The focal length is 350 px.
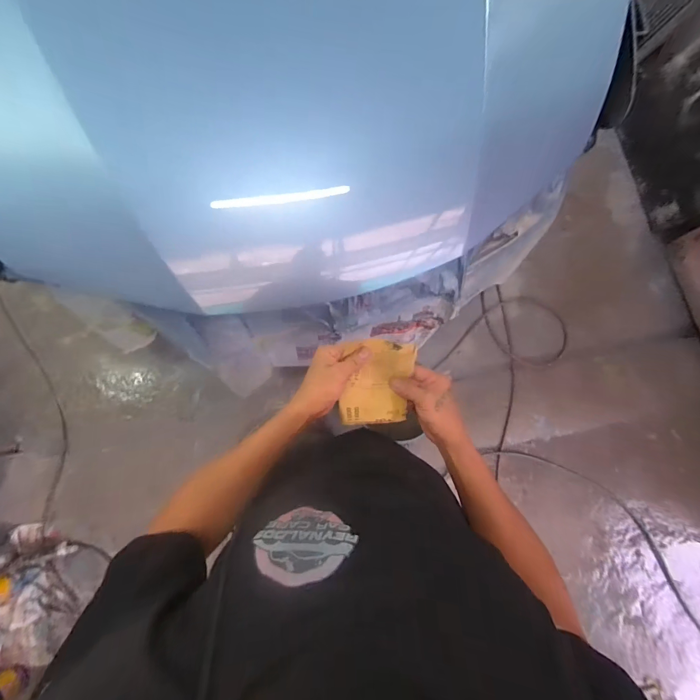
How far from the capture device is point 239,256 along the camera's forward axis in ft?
3.187

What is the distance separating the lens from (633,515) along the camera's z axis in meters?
1.381

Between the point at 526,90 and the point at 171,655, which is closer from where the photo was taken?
the point at 171,655

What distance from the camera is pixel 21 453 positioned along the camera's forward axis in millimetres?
1331

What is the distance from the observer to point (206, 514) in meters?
0.430

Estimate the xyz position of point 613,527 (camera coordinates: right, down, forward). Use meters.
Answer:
(1.013, 0.682, 1.352)

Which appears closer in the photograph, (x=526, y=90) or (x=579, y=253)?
(x=526, y=90)

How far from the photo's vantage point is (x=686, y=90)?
137.6cm

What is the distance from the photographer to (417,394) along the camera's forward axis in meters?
0.532

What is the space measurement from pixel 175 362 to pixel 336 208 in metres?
0.948

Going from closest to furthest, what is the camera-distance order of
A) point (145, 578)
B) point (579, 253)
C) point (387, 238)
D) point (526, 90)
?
point (145, 578), point (526, 90), point (387, 238), point (579, 253)

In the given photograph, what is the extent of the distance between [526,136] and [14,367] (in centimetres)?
193.5

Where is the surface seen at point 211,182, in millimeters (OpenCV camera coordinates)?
(-347, -421, 882)

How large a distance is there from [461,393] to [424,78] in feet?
3.642

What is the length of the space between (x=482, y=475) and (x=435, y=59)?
2.780 feet

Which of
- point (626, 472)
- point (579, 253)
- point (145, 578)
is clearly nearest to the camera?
point (145, 578)

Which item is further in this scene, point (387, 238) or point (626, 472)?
point (626, 472)

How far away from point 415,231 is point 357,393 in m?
0.535

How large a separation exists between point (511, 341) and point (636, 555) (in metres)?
0.930

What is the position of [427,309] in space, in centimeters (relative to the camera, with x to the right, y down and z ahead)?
(21.2, -11.0, 95.4)

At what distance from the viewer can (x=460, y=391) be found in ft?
4.923

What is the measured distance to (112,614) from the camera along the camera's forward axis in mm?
266

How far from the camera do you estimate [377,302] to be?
82.9 centimetres
